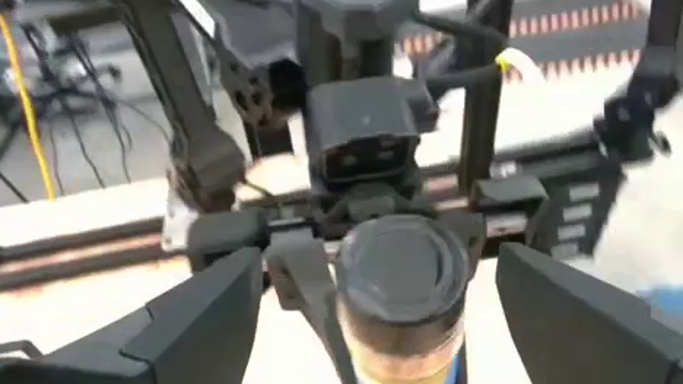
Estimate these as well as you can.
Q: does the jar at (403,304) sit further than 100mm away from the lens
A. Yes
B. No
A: A.
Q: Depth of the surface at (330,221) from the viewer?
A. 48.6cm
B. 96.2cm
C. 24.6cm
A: C.
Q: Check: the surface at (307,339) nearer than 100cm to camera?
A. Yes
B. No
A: A.
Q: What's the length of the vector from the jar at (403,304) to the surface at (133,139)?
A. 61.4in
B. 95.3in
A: B.
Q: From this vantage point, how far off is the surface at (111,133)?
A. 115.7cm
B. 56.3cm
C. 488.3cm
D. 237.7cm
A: D.
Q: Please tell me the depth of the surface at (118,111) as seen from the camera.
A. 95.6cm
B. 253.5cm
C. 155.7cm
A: B.
